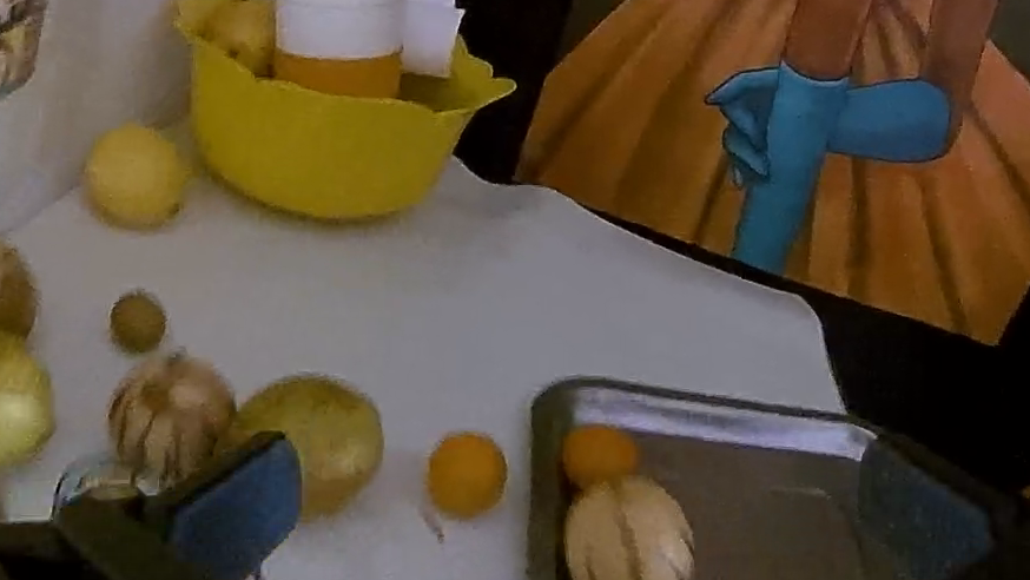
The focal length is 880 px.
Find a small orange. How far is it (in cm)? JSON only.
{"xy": [594, 452], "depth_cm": 37.8}
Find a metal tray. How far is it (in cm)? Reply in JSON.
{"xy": [823, 521], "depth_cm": 40.4}
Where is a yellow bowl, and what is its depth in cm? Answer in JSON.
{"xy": [292, 149], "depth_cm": 46.9}
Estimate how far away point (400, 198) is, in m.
0.536
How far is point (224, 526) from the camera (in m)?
0.110
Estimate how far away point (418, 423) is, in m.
0.392
